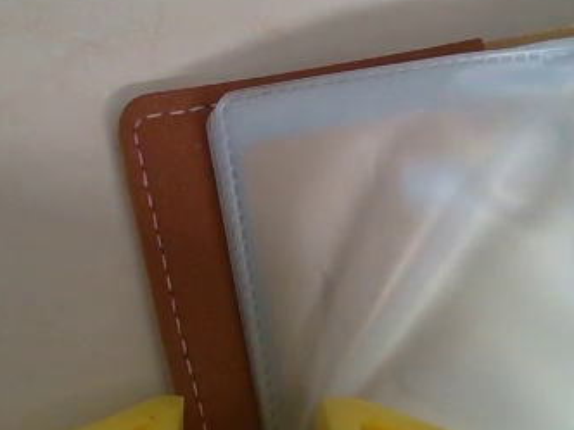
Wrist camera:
Question: I need to know: is the surface at (543, 31) nearer the camera than the surface at (38, 391) is?
Answer: No.

Question: Can you measure the surface at (540, 159) to the surface at (293, 401) (inches)?
Answer: 1.9 inches.

Question: Tell me the distance between the surface at (38, 391) and the surface at (305, 387). Answer in inches.
Answer: 1.4 inches.

